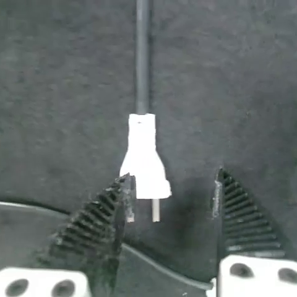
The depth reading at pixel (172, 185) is 146 millimeters.
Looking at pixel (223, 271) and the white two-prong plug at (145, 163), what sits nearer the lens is pixel (223, 271).
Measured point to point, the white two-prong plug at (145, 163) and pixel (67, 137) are 39 millimeters apart.
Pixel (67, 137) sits 135 millimeters from the camera.
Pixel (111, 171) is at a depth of 142 millimeters.
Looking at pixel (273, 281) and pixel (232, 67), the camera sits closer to pixel (273, 281).
